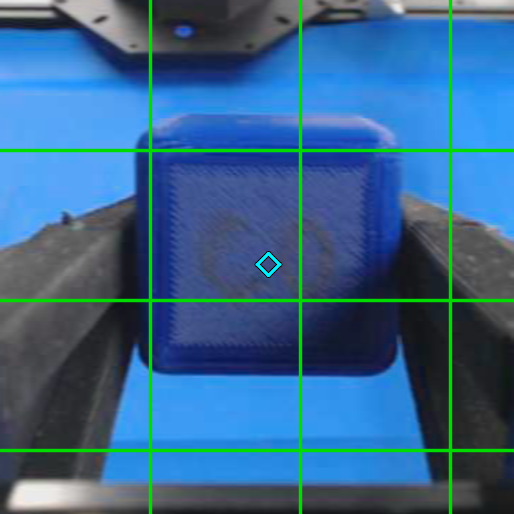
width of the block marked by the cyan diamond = 4cm.
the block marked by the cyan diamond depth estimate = 14cm.
